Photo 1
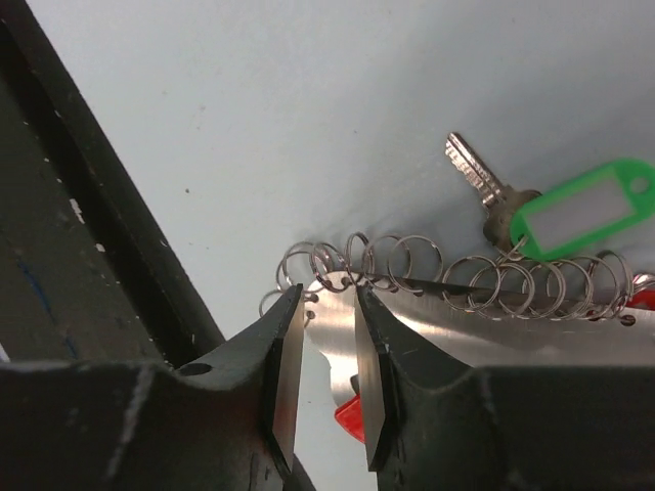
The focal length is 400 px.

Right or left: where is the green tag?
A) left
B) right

B

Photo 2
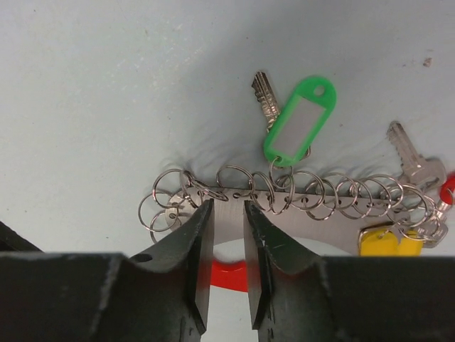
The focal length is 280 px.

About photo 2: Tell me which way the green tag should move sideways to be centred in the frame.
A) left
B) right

A

